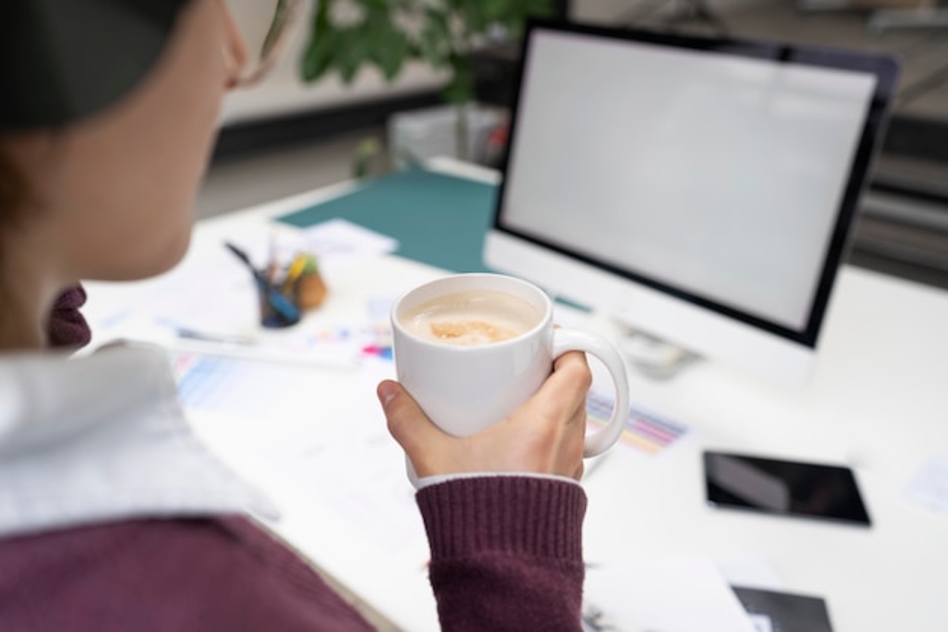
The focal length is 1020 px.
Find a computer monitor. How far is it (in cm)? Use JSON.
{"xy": [688, 182], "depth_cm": 143.1}
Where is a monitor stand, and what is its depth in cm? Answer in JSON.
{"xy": [651, 352], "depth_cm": 154.8}
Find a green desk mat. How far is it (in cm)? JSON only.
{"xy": [417, 215], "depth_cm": 221.0}
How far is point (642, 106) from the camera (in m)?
1.47
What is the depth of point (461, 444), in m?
1.00
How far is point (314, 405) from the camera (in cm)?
147.1
